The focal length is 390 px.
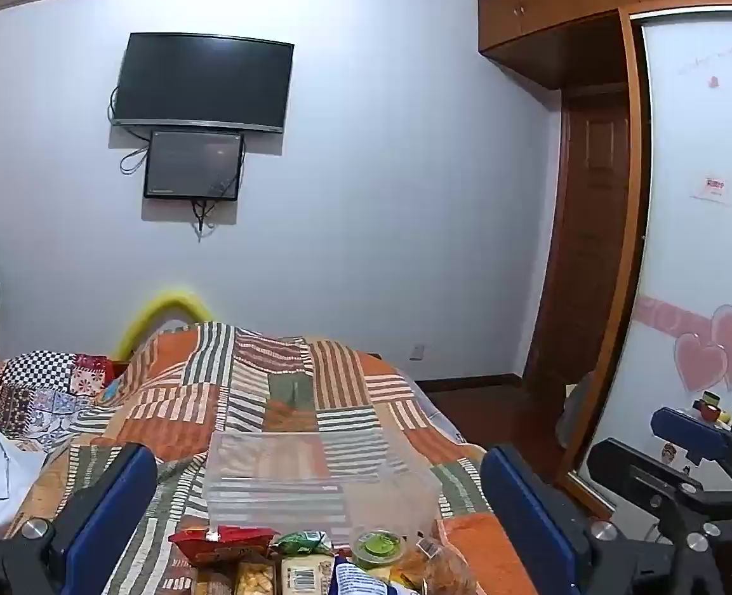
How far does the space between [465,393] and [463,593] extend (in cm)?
212.7

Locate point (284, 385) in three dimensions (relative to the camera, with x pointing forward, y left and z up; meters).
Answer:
(0.819, 0.175, -0.191)

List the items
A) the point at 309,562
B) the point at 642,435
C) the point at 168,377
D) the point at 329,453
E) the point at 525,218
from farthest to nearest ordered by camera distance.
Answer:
the point at 525,218 > the point at 642,435 > the point at 168,377 > the point at 329,453 > the point at 309,562

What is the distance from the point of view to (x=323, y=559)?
0.30 m

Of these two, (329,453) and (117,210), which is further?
(117,210)

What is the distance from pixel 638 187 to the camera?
1114 millimetres

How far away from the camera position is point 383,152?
1794mm

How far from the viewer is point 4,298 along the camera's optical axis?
1179mm

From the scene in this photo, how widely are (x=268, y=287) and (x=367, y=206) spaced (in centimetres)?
60.0

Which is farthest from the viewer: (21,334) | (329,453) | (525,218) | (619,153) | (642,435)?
(525,218)

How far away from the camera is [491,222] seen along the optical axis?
2.15m

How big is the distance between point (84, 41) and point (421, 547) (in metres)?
2.02

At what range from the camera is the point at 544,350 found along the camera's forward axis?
2281 mm

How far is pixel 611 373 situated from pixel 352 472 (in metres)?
1.20

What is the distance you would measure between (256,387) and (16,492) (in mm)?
545

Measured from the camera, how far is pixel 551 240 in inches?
89.30

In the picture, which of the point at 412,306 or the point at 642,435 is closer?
the point at 642,435

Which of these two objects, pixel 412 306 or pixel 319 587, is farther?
pixel 412 306

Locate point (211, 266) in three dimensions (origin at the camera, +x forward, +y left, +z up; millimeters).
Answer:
(1592, 664, 144)

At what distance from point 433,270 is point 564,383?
1.05 metres

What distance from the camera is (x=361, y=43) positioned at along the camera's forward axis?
161.6cm

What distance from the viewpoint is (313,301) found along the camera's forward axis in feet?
6.00

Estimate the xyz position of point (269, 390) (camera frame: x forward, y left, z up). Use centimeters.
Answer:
(78.1, 20.0, -19.3)
